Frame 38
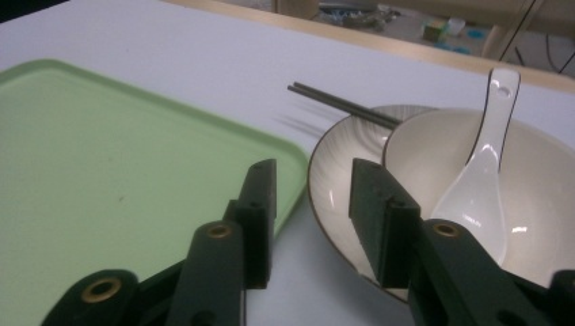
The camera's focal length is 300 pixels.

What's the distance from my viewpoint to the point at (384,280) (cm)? The camera is 7.6 cm from the point at (384,280).
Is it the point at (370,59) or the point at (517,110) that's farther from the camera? The point at (370,59) sits farther back.
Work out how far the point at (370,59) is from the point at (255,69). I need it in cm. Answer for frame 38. That's roughly 13.7 cm.
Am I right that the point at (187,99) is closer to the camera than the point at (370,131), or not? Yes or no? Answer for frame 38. No
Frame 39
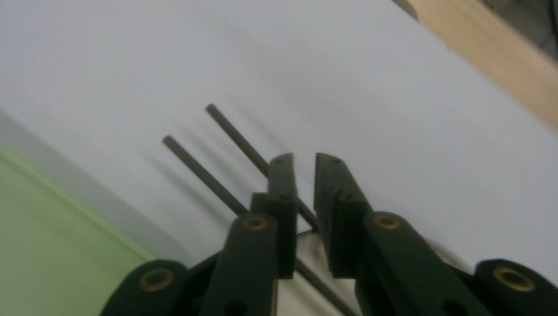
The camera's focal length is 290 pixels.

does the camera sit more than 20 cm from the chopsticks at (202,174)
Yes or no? No
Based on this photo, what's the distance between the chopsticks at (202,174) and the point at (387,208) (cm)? It comes to 10.9 cm.
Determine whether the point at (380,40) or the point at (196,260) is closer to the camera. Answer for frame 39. Pretty sure it's the point at (196,260).
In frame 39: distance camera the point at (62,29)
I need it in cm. It's about 15.2 cm away.
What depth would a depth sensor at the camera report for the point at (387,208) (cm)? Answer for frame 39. Looks like 16.9 cm.
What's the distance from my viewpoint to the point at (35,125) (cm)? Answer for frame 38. Somewhere near 28.7 cm.
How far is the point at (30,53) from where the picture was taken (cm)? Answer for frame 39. 14.6 cm or so.
